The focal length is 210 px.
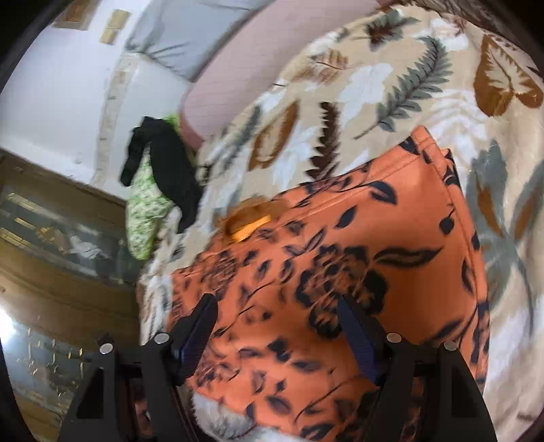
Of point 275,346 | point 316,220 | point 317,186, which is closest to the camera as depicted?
point 275,346

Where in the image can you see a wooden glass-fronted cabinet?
(51, 238)

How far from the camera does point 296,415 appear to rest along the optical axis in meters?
0.127

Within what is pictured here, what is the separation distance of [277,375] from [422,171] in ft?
0.682

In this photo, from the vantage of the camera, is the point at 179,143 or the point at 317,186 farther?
the point at 179,143

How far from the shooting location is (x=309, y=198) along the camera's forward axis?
20.5 cm

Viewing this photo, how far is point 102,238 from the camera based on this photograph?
987 millimetres

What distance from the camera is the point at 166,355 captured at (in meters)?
0.066

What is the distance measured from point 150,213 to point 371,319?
0.731 meters

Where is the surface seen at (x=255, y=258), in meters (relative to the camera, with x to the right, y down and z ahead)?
(-0.023, 0.022, 0.230)

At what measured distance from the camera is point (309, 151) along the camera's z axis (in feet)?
0.899

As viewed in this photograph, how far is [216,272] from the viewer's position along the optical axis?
0.289 m

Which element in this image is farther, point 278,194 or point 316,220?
point 278,194

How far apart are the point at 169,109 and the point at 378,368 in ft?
3.385

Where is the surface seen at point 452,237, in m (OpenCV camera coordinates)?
(0.110, -0.001, 0.096)

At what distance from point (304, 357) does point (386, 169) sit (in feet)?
0.547

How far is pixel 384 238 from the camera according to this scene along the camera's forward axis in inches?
5.45

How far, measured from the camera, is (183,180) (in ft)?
1.801
